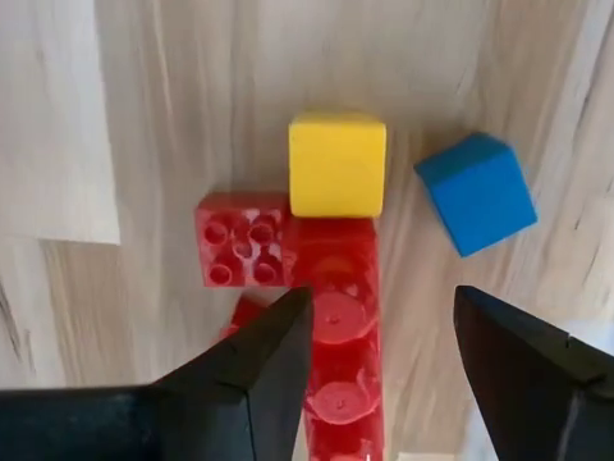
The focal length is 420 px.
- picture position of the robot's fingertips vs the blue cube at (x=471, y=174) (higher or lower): Lower.
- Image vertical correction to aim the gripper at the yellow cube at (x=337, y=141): Up.
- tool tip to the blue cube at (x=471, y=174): 5 centimetres.
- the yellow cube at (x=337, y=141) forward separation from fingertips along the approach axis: 3 centimetres.
